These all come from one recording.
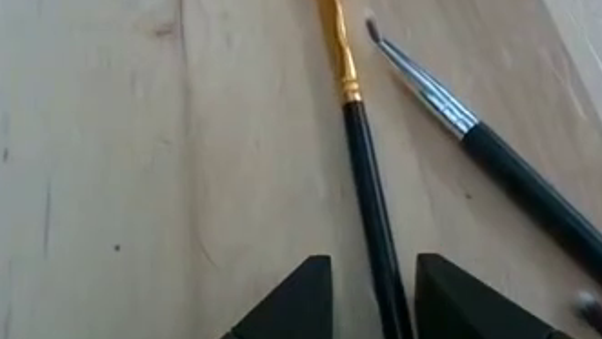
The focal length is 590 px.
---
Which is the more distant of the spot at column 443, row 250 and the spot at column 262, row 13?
the spot at column 262, row 13
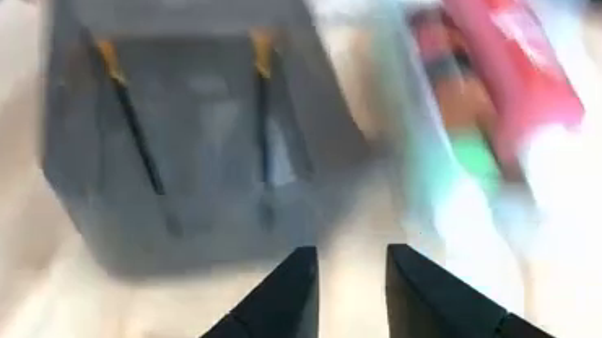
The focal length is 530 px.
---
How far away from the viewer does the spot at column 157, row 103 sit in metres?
0.322 m
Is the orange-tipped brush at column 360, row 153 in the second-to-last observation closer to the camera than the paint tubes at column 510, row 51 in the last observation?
yes
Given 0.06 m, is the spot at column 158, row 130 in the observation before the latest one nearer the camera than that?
no
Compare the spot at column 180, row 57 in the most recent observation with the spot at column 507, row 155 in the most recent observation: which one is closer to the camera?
the spot at column 507, row 155 in the most recent observation
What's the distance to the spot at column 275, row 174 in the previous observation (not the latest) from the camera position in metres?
0.128 m
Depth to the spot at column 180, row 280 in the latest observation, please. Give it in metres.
0.258 m
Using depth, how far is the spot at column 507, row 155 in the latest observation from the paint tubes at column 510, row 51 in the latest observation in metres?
0.058 m
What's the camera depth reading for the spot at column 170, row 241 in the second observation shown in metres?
0.230 m
